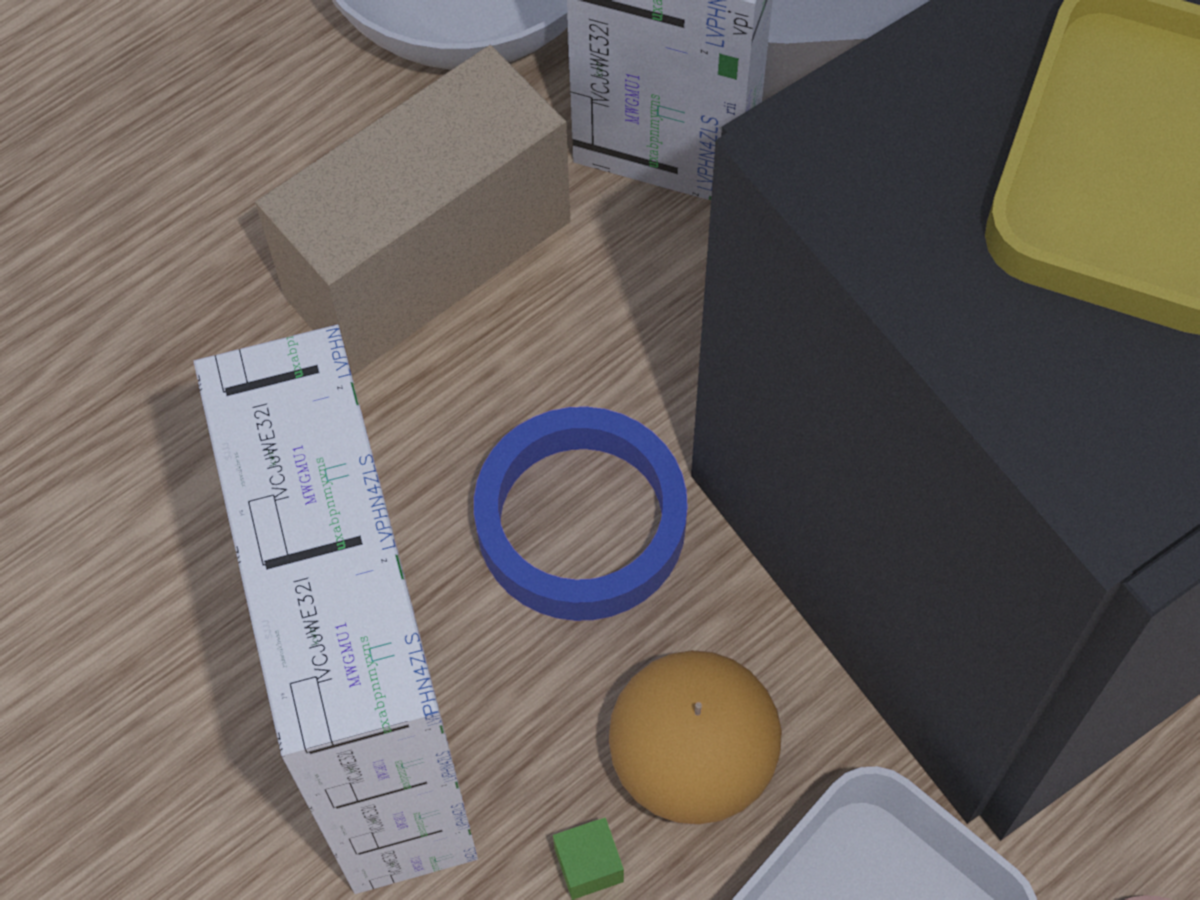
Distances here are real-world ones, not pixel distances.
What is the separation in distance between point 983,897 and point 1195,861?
0.313 ft

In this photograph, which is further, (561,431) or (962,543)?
(561,431)

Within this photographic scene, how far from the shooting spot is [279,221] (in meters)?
0.923

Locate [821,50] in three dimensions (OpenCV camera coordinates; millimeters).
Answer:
(108, -195, 992)

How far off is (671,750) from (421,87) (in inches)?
15.81

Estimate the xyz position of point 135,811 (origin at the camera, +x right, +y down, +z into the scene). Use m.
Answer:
(-0.205, 0.160, 0.900)

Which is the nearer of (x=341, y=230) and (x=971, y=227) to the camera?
(x=971, y=227)

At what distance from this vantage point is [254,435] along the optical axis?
0.744m

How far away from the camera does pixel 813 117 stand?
712mm

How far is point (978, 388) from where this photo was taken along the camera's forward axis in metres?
0.667

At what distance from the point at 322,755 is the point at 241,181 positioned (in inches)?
16.59

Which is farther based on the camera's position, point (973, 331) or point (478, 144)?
point (478, 144)

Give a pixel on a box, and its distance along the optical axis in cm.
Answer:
(333, 609), 71.5 cm

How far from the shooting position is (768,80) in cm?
101.3

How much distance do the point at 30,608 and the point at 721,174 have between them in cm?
41.4

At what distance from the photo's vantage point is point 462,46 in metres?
0.997

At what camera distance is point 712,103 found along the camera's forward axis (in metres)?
0.955

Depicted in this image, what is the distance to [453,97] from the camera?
37.41 inches
